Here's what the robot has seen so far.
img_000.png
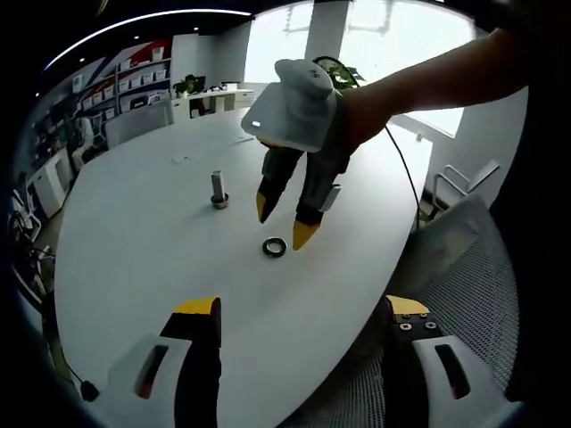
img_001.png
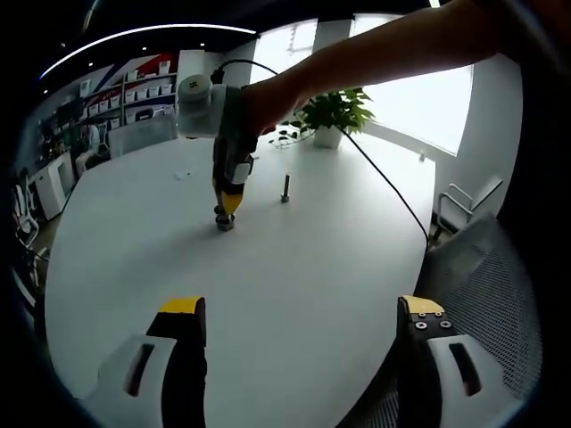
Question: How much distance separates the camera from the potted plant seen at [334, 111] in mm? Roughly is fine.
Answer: 750

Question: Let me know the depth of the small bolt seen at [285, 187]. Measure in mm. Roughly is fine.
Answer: 384

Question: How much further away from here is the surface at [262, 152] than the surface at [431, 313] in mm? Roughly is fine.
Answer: 616

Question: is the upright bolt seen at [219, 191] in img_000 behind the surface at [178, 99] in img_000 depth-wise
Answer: no

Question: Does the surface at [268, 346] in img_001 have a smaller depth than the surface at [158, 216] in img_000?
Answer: yes

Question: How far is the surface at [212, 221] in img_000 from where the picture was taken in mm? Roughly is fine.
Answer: 298

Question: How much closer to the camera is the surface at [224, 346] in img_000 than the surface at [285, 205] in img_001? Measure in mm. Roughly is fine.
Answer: 229

